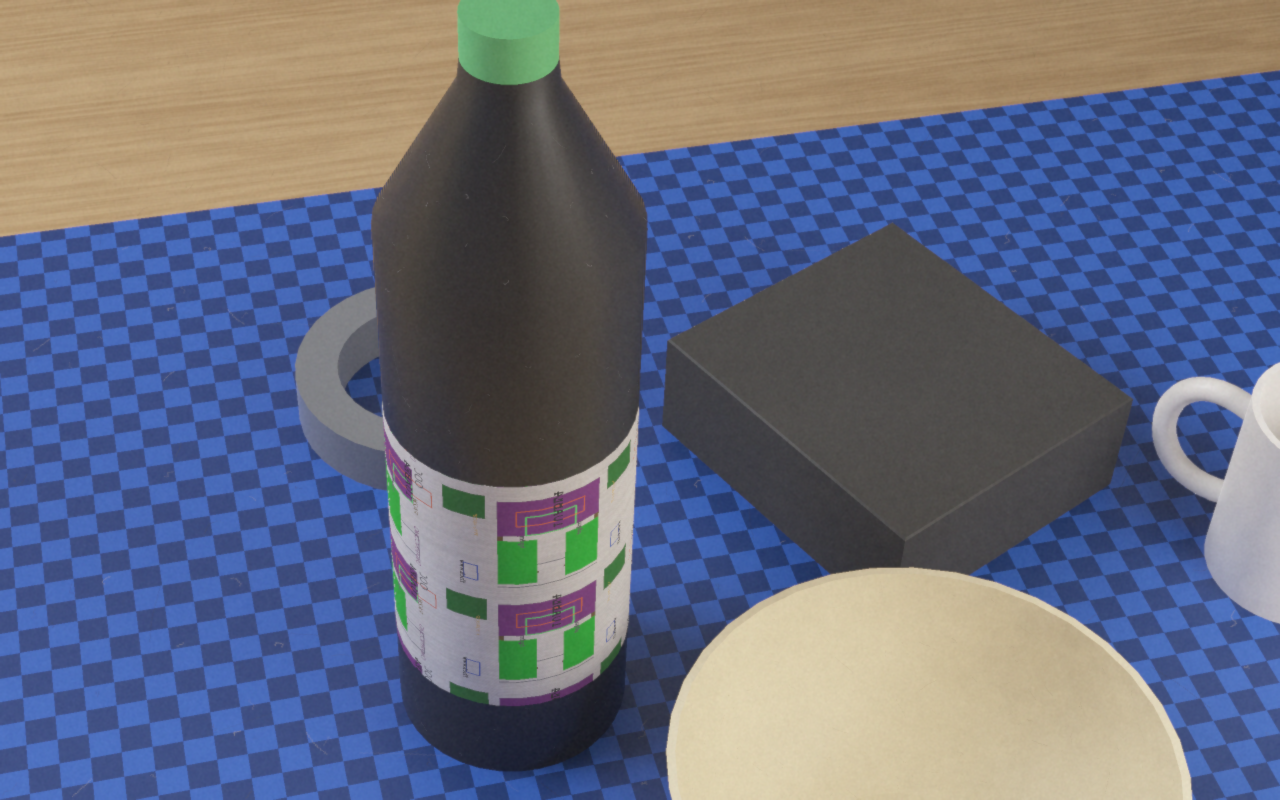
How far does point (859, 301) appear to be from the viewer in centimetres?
93.7

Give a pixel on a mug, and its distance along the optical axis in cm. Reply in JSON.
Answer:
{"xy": [1244, 489], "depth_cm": 86.0}

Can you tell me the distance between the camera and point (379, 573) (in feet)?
2.899

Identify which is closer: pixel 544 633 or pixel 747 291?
pixel 544 633

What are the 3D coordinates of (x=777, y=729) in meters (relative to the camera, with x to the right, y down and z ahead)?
(0.051, 0.123, 0.803)

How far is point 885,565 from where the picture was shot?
855 mm

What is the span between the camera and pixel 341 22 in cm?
228.1

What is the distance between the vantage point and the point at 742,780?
78.8 cm

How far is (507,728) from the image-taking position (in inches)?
31.34

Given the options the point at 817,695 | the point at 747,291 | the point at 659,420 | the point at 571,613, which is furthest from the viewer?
the point at 747,291

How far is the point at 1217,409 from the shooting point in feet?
3.192

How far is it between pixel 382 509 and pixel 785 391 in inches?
6.97

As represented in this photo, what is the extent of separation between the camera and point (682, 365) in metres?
0.914

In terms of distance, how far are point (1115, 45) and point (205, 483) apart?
63.17 inches

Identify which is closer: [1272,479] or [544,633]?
[544,633]

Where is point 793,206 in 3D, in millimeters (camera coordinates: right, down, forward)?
(76, -96, 1067)

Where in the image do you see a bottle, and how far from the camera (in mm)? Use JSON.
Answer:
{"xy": [510, 402], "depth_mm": 680}

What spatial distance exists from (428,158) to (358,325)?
312mm

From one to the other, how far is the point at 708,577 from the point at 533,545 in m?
0.175
